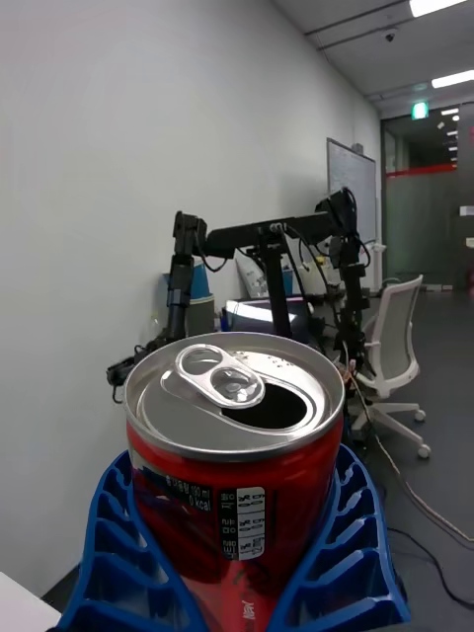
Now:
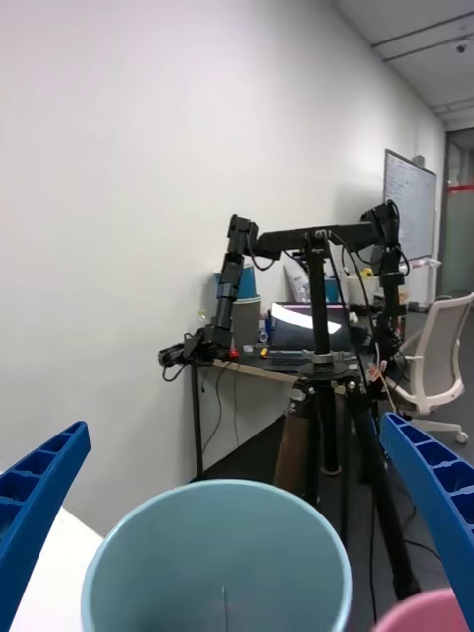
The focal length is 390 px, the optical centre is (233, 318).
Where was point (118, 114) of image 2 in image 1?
[42, 105]
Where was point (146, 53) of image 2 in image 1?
[68, 37]
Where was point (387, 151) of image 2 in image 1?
[328, 140]
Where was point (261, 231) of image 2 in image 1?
[210, 228]
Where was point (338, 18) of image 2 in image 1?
[270, 5]
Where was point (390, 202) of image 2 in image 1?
[346, 190]
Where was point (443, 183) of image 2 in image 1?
[381, 169]
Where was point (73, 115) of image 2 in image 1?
out of view
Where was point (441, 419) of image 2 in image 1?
[400, 400]
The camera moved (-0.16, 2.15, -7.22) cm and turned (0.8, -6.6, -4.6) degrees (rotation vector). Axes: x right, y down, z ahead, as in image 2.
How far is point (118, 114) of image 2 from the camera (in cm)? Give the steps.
In image 1: (42, 105)
Lens distortion: small
With the camera's turn undone = (42, 105) rotated by (-0.8, 6.6, 4.6) degrees = (112, 109)
Shift in x = 112 − 118 = -6 px, too small to triangulate
Estimated depth ≈ 142.5 cm
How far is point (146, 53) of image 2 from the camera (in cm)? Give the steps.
In image 1: (68, 37)
Lens distortion: too large to triangulate
Estimated depth ≈ 149.5 cm
